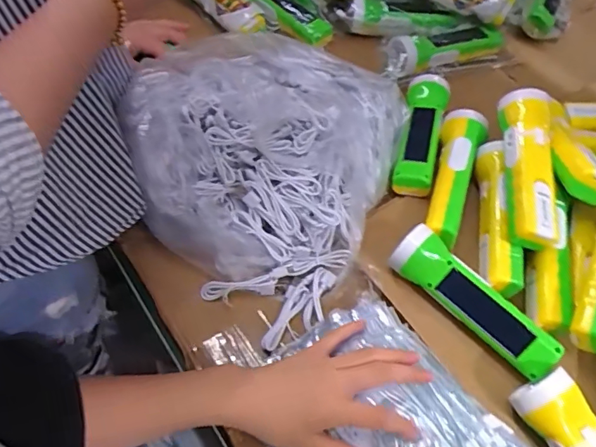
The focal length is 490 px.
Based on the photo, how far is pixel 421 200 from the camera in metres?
0.545

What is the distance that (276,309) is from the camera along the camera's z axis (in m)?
0.493

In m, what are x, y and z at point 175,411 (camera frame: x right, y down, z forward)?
(-0.099, 0.152, 0.396)

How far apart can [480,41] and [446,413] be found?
0.535m

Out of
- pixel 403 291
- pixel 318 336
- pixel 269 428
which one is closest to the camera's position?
pixel 269 428

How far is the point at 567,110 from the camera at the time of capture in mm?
598

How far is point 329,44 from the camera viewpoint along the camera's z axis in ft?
2.426

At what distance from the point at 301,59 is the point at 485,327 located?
1.233 ft

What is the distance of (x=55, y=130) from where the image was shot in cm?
37.3

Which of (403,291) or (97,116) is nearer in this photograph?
(97,116)

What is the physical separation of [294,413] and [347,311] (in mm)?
119

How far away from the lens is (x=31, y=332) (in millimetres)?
472

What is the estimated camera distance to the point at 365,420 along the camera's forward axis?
0.384 metres

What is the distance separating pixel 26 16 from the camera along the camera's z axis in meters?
0.319

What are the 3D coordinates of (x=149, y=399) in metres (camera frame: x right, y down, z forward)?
(-0.121, 0.143, 0.400)

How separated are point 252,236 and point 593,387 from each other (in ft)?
1.139

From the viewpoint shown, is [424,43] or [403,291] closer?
[403,291]

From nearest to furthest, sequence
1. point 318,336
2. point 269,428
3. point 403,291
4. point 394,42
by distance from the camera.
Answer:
point 269,428
point 318,336
point 403,291
point 394,42

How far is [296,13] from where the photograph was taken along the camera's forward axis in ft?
2.403

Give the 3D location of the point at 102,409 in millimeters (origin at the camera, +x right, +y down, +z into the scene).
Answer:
(-159, 151, 399)

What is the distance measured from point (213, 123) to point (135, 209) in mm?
121

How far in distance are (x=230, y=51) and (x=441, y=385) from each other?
460mm

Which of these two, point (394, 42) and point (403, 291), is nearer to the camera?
point (403, 291)
